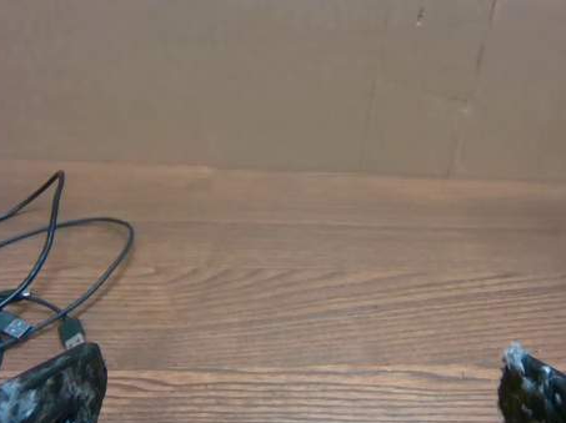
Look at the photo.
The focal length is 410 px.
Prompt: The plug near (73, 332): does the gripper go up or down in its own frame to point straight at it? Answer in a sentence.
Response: Move the gripper down.

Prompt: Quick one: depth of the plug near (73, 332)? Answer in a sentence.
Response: Its depth is about 298 mm.

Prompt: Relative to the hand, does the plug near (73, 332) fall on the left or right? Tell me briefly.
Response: Confirmed: left.

